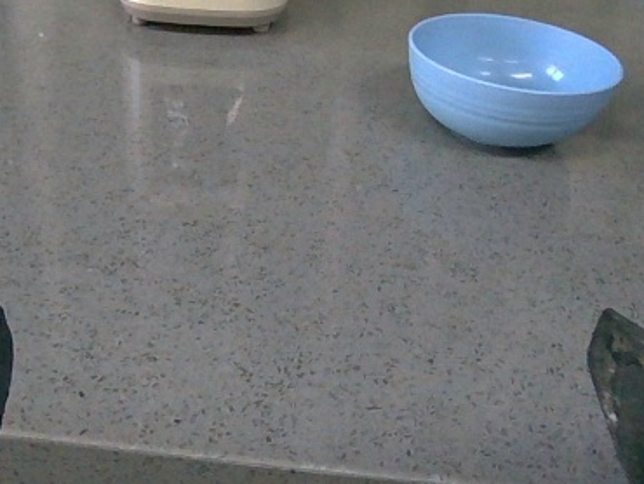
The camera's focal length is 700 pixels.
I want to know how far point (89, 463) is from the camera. around 25.7 centimeters
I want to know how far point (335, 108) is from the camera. around 49.3 centimeters
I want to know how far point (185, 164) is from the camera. around 41.3 centimeters
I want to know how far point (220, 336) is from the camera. around 30.3 centimeters
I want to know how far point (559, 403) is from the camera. around 29.9 centimeters
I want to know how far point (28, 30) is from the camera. around 56.5 centimeters
